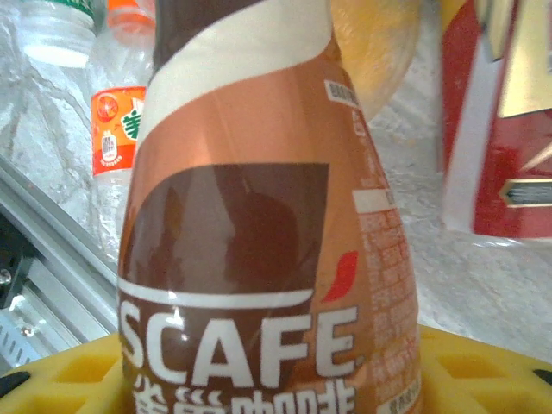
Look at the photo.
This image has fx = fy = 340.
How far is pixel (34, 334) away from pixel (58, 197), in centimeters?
12.8 cm
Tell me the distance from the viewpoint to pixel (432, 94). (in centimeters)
16.2 cm
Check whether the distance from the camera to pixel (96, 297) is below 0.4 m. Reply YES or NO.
YES
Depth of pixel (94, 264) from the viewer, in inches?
10.2 in
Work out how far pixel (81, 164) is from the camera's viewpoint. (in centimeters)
25.7 cm
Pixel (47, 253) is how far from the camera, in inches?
11.1 in
